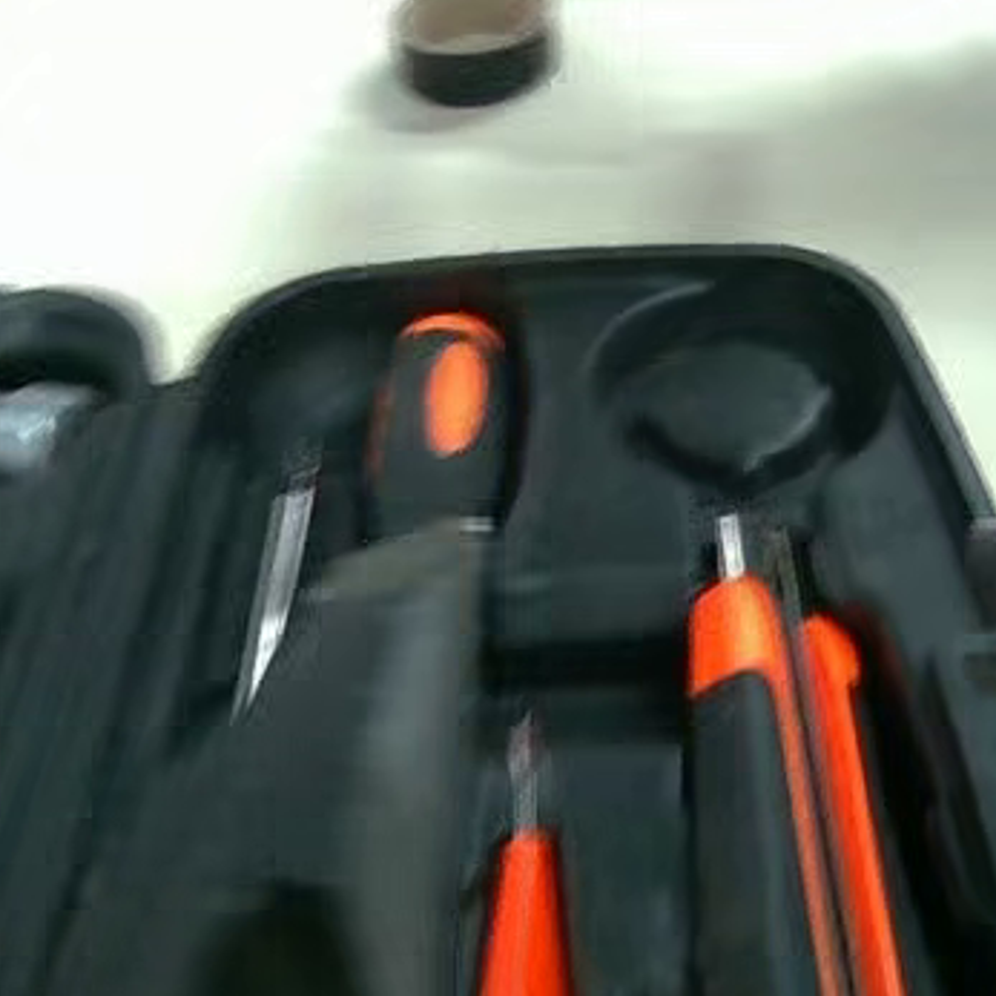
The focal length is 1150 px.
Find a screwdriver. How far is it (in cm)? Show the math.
Location: (773, 962)
Edges: (695, 841), (818, 828)
Apparent span = sqrt((818 - 695)**2 + (841 - 828)**2) = 124 px
Physical span ~ 1.7 cm
Depth = focal length * physical span / apparent span = 1150 * 1.7 / 124 = 15.8 cm
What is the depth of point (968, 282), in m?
0.274
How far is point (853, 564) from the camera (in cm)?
19.5
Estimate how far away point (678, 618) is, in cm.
19.2
